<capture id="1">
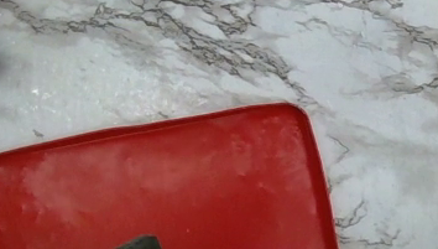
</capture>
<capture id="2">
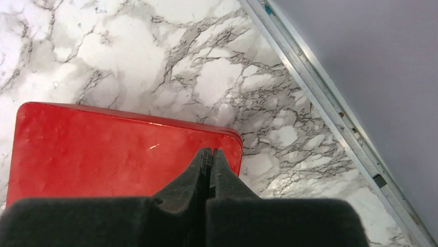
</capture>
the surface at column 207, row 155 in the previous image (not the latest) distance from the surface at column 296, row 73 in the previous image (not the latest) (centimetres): 7.6
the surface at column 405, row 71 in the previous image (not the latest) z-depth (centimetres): 34.5
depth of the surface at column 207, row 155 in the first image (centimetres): 33.9
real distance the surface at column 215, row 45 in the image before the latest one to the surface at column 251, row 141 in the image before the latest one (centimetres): 6.3
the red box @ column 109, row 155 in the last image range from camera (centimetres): 21.3
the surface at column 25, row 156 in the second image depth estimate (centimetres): 22.0
